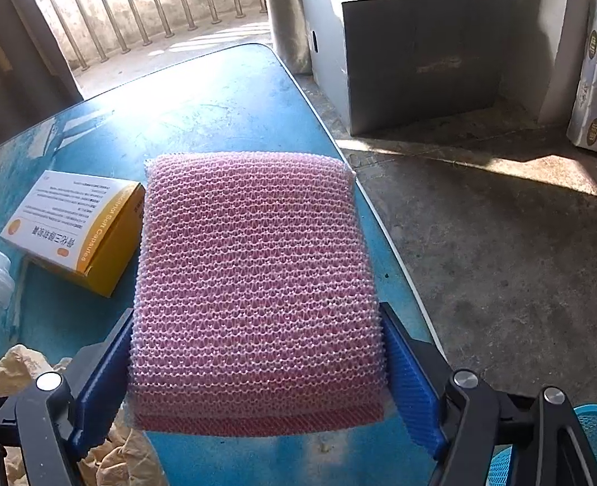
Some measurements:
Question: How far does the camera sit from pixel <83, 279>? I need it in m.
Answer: Roughly 0.168 m

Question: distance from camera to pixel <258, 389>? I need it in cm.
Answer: Roughly 8.7 cm

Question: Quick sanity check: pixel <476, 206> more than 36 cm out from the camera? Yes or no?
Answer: Yes

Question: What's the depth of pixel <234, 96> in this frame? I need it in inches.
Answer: Roughly 11.6 in

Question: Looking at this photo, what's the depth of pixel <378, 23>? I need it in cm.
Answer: Roughly 67.2 cm

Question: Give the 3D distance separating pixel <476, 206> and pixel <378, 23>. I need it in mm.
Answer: Roughly 494 mm

